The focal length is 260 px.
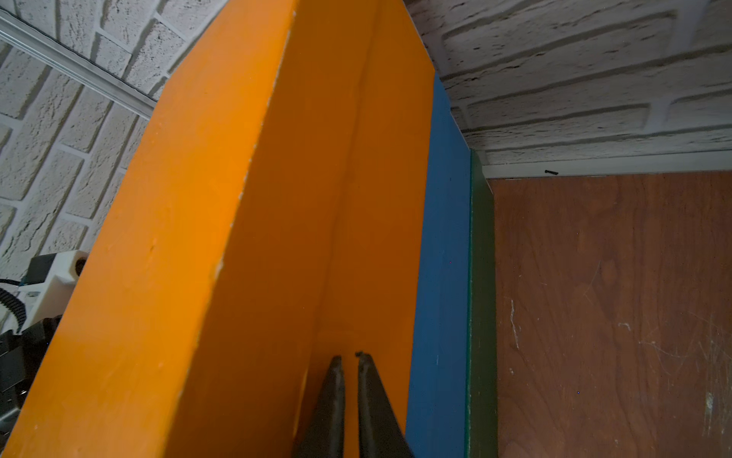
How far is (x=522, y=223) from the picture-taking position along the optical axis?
1.118ft

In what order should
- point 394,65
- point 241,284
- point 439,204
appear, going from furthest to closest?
point 439,204 > point 394,65 > point 241,284

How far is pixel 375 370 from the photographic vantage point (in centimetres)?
8.7

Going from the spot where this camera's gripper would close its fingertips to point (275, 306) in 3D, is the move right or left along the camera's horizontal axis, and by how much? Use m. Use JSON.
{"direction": "left", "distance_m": 0.025}

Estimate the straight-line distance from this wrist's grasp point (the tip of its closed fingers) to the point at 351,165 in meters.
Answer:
0.08

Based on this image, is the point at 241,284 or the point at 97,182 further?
the point at 97,182

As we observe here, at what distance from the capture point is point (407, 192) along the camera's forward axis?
0.15m

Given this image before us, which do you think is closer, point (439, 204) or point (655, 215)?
point (439, 204)

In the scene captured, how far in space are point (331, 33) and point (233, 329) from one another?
10.8 cm

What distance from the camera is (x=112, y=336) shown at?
101 mm

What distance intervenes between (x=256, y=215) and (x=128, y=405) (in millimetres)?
61

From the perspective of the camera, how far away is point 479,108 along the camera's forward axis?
0.32 m

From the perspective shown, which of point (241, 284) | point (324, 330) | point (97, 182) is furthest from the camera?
point (97, 182)

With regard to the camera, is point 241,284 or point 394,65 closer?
point 241,284

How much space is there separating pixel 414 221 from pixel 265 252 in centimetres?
9.6

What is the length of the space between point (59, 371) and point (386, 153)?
0.651 ft

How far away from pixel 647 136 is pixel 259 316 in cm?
41.6

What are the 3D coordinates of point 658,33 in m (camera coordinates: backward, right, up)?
(-0.199, 0.236, 0.139)

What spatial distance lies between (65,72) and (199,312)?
728mm

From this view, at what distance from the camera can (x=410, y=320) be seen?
13.8 cm

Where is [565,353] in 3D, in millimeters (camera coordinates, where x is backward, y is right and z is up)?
(-277, 227, -129)

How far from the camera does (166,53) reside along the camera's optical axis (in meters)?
0.41

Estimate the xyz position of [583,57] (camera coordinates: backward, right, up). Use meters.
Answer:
(-0.232, 0.207, 0.141)

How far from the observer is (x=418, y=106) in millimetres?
169

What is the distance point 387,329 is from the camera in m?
0.12

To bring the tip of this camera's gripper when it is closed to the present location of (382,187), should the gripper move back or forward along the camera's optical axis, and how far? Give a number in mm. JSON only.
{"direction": "forward", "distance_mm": 32}

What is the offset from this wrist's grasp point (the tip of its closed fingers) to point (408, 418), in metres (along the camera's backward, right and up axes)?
(-0.046, 0.028, -0.048)
